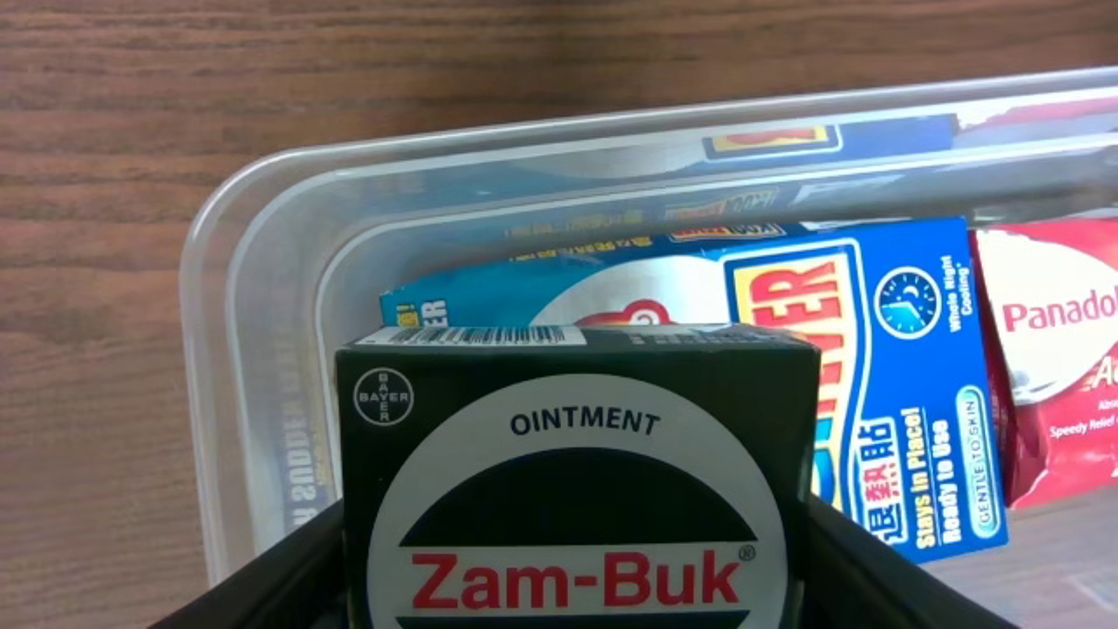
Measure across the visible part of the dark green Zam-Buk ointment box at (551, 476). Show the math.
Actual span ≈ 6.0 cm
Edge pixels: (343, 476), (809, 476)
Apparent span = 809 − 343 = 466 px
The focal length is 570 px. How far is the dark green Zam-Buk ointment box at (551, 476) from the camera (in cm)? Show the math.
Distance from the camera = focal length × actual span / apparent span = 570 × 6.0 / 466 = 7.3 cm
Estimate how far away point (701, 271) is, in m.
0.159
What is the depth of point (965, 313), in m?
0.164
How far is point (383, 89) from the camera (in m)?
0.179
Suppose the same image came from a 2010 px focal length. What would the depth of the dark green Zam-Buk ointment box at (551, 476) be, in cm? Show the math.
Distance from the camera = focal length × actual span / apparent span = 2010 × 6.0 / 466 = 25.9 cm
